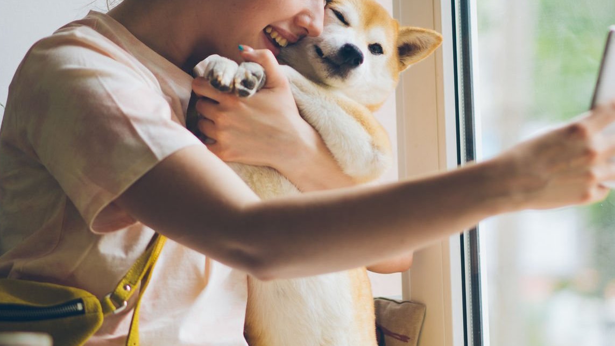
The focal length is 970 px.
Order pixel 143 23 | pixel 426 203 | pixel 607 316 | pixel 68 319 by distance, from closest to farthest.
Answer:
pixel 426 203, pixel 68 319, pixel 143 23, pixel 607 316

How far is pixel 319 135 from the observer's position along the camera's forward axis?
128cm

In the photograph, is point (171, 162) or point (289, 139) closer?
point (171, 162)

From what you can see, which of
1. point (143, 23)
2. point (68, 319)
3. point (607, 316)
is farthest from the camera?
point (607, 316)

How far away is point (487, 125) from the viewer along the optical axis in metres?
1.63

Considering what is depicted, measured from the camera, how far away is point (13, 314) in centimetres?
105

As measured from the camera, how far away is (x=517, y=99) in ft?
5.32

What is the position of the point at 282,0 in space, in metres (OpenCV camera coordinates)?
(-0.03, -0.21, 1.22)

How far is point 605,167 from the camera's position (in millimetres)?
859

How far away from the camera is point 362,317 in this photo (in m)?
1.33

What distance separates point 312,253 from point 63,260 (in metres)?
0.34

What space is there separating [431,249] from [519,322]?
0.20 m

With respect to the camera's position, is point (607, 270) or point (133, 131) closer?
point (133, 131)

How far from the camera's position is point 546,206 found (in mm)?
865

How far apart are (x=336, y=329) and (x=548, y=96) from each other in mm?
595

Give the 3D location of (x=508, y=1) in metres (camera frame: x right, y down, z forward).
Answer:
(0.34, -0.29, 1.63)

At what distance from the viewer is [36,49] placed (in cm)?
113

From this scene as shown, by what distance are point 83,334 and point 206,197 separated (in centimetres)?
23

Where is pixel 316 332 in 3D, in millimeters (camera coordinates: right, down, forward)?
(13, 209, 1279)

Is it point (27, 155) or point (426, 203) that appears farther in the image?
point (27, 155)

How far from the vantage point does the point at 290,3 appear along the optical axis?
122 centimetres

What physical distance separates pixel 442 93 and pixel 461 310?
1.18 ft

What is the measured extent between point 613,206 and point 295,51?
1.93 ft
